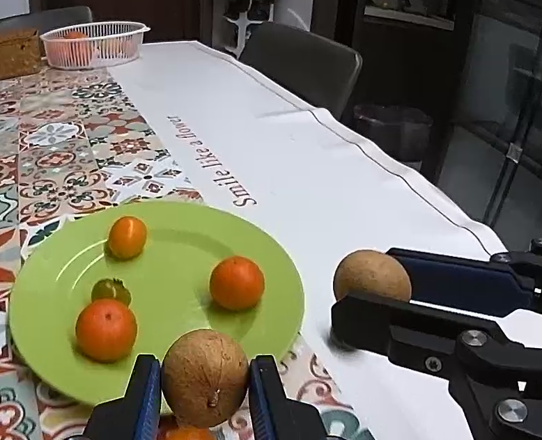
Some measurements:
1. Depth estimate for the green plate at (265, 315), please.
Options: 20.2 cm | 30.0 cm
30.0 cm
2. Find the distance between pixel (285, 33) and the camera.
Options: 131.7 cm | 86.2 cm | 307.2 cm | 201.1 cm
86.2 cm
3. Is the white tablecloth at (349, 148) more in the foreground than the brown round fruit at (206, 386)?
Options: Yes | No
No
4. Checking: how far is pixel (70, 104) from my camera right now?
Options: 31.1 cm | 142.3 cm | 66.6 cm
66.6 cm
5. Ranking pixel (484, 5) and pixel (6, 316) by distance from the camera, which comes out farther?
Options: pixel (6, 316) | pixel (484, 5)
pixel (484, 5)
